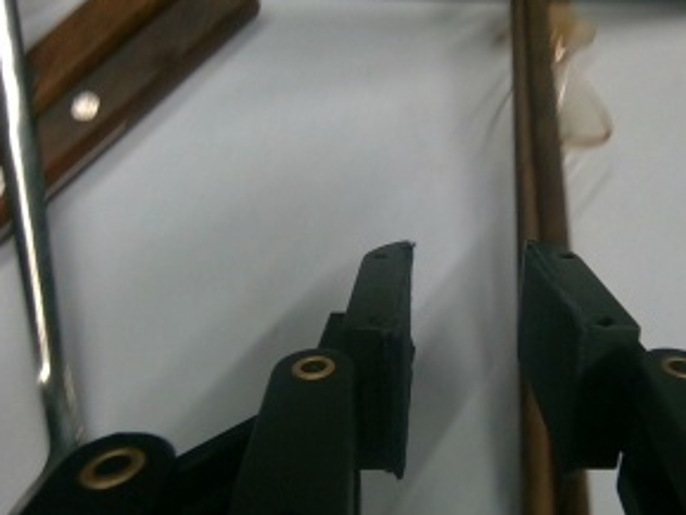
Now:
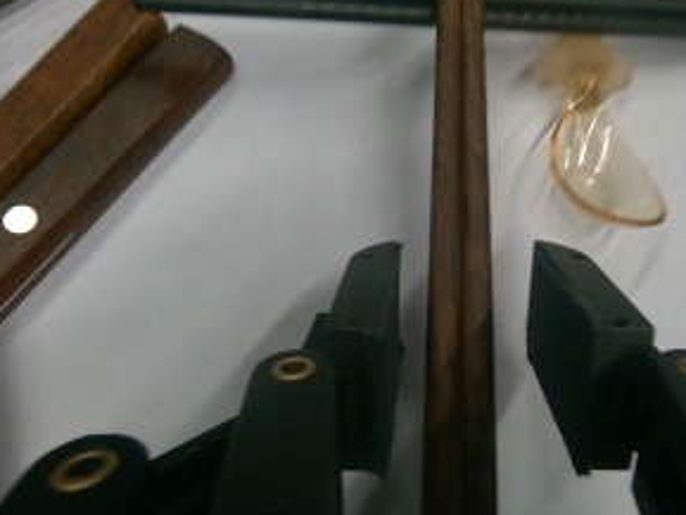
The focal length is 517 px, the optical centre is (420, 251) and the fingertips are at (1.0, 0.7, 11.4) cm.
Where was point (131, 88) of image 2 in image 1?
[176, 15]
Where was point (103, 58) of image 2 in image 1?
out of view
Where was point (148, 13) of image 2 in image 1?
out of view
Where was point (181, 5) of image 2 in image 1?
out of view
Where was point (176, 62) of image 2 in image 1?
out of view
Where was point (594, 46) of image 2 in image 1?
[561, 8]
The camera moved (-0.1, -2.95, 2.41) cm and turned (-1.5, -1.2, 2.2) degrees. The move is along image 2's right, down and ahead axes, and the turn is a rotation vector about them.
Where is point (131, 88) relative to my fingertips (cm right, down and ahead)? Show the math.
Same point in image 1: (176, 15)
Lens distortion: small
Corrected for the turn = (176, 15) rotated by (1.5, 1.2, -2.2) degrees = (177, 10)
Parallax in y = 10 - 88 = -78 px
Pixels from centre = 10 - 251 = -241 px
Depth = (focal length × move down - pixels from centre × move ahead) / parallax = (517 × (-2.95) - (-241) × 2.41) / (-78) = (-1525.15 - (-580.81)) / (-78) = -944.34 / (-78) = 12.1 cm
Right of the camera = (x - centre x) × depth / focal length = (131 - 420) × 12.1 / 517 = -6.8 cm
Down from the camera = (y - centre y) × depth / focal length = (88 - 251) × 12.1 / 517 = -3.8 cm
Offset = (right, down, depth) - fingertips = (-6.8, -3.8, 12.1) - (1.0, 0.7, 11.4) = (-7.8, -4.5, 0.7) cm
Between the fingers? no
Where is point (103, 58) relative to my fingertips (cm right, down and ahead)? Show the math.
Same point in image 1: out of view, so can't triangulate
Depth ≈ 12.1 cm
Right of the camera = (x - centre x) × depth / focal length = (103 - 420) × 12.1 / 517 = -7.4 cm
Down from the camera = (y - centre y) × depth / focal length = (58 - 251) × 12.1 / 517 = -4.5 cm
Offset = (right, down, depth) - fingertips = (-7.4, -4.5, 12.1) - (1.0, 0.7, 11.4) = (-8.4, -5.2, 0.7) cm
Between the fingers? no
